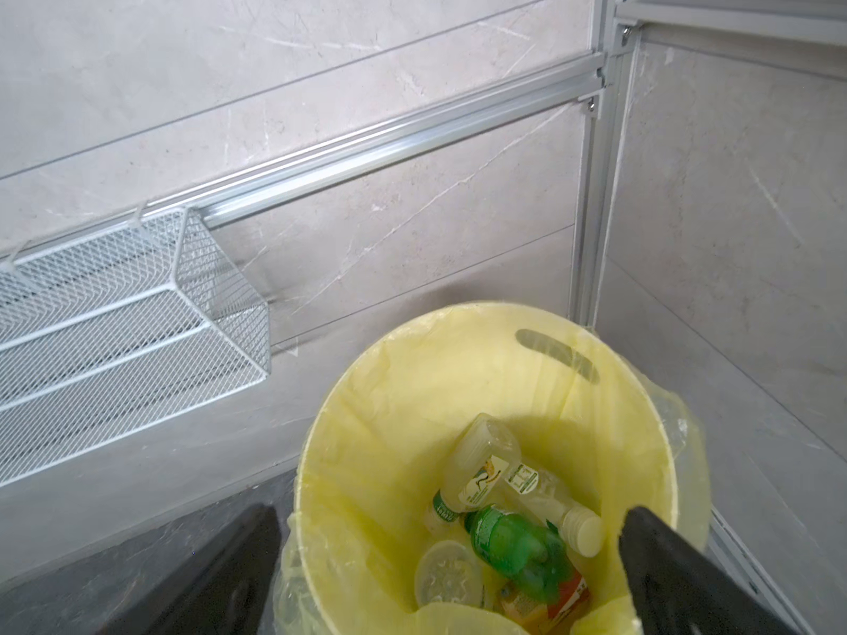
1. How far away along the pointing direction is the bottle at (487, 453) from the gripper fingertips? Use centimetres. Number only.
25.2
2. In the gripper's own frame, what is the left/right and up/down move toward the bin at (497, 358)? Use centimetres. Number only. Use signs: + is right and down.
[5.6, 12.4]
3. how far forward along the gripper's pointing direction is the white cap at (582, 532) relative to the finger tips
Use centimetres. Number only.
17.2
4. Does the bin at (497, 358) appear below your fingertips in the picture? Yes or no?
No
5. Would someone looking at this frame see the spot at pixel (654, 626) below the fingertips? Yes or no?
Yes
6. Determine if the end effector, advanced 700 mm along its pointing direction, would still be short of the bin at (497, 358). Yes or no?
No
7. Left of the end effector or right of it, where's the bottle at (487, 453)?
right
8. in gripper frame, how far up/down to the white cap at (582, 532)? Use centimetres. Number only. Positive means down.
26.3
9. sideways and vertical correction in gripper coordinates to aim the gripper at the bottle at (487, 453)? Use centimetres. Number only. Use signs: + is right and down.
[5.0, 24.1]
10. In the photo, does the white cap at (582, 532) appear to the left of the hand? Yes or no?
No
